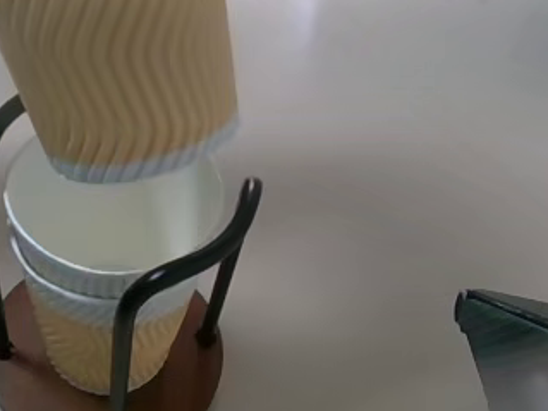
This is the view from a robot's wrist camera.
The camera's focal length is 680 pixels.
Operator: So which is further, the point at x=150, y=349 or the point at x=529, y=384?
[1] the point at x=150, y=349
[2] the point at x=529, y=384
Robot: [1] the point at x=150, y=349
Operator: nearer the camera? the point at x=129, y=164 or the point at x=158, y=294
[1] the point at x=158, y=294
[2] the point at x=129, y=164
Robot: [2] the point at x=129, y=164
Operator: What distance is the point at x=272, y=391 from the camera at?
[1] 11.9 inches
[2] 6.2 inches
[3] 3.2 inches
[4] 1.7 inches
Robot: [1] 11.9 inches
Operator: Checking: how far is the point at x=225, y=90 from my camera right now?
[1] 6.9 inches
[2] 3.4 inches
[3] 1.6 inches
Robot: [1] 6.9 inches
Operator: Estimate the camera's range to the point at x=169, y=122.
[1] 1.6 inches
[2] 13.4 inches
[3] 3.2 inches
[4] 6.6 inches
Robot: [4] 6.6 inches
